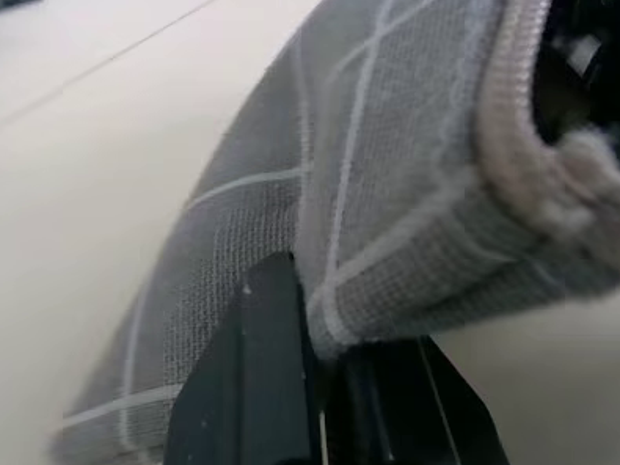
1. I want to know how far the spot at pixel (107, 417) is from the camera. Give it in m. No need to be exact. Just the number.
0.10
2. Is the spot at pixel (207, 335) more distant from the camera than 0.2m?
Nope
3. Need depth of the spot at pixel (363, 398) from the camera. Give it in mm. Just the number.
64
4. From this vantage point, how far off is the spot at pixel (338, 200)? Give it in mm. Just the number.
73
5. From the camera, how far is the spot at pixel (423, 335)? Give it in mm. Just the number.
71
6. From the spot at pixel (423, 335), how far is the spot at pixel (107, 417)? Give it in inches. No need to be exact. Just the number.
2
